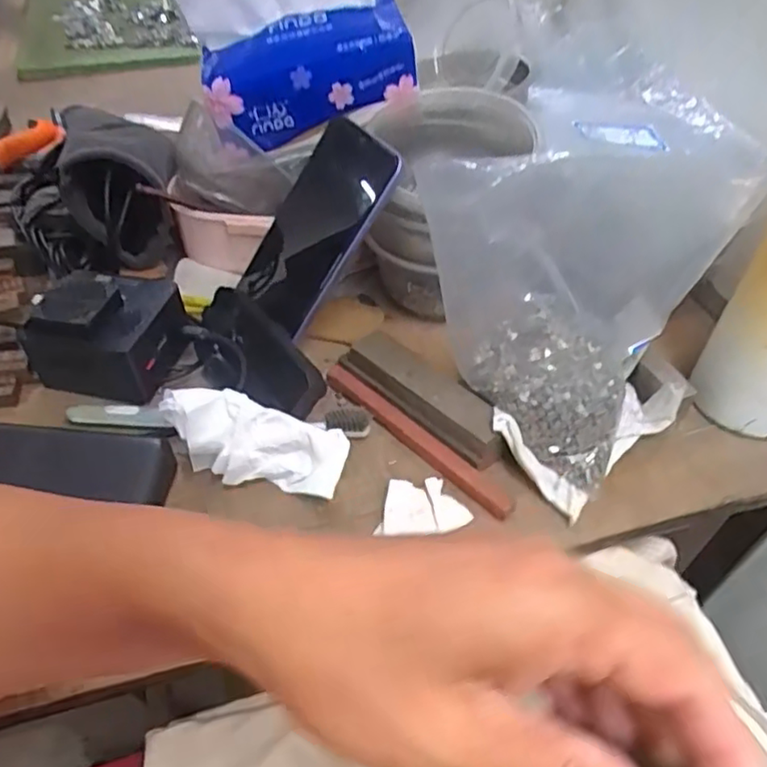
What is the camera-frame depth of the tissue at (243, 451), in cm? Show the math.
Edge pixels: (158, 408), (341, 475)
Real size parallel to the image plane ≈ 10.8 cm
Apparent size = √((341 − 158)² + (475 − 408)²) = 195 px
Focal length ≈ 640 px
Depth = focal length × real size ÷ apparent size = 640 × 10.8 ÷ 195 = 35.4 cm
